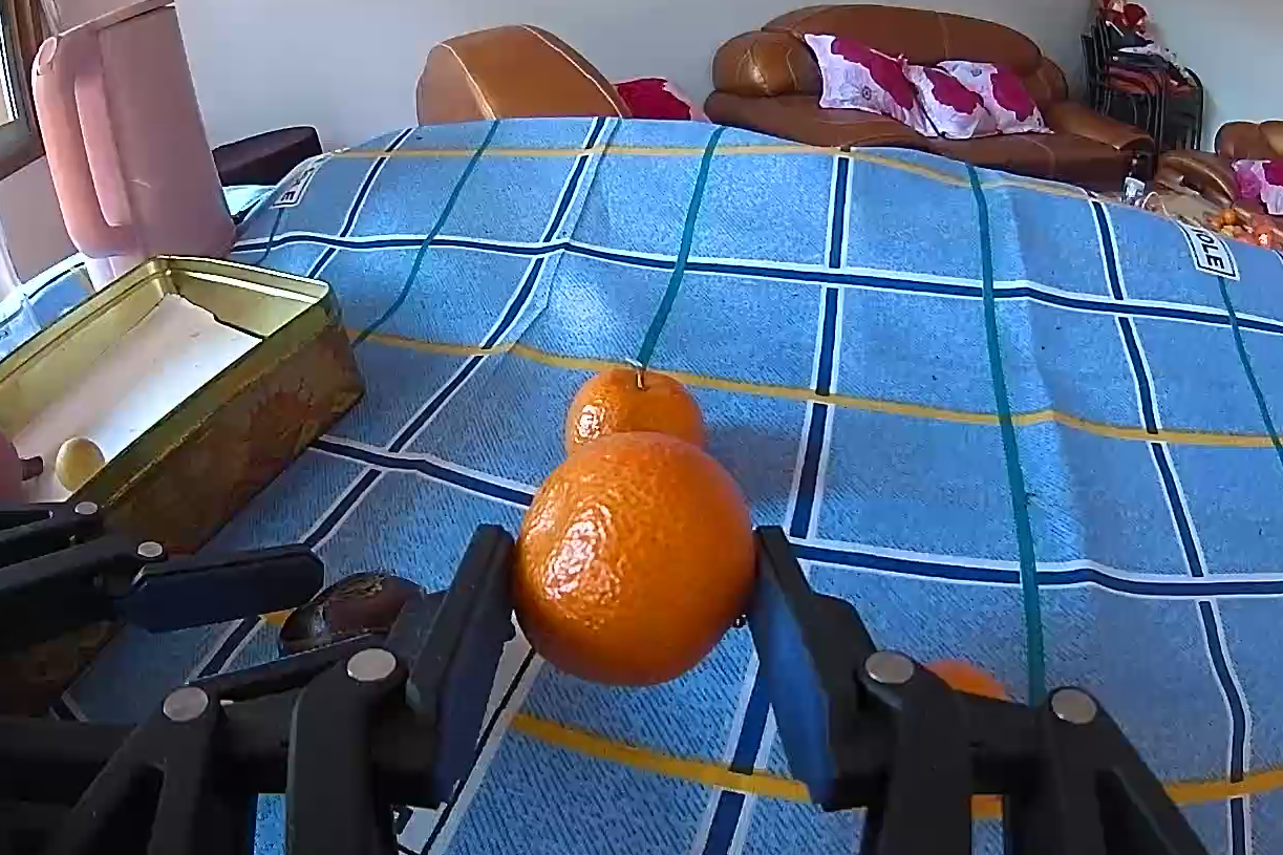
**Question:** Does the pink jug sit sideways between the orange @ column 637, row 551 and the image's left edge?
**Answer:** Yes

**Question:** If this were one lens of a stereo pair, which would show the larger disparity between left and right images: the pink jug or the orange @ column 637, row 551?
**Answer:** The orange

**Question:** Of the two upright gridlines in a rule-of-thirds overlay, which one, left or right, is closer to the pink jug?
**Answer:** Left

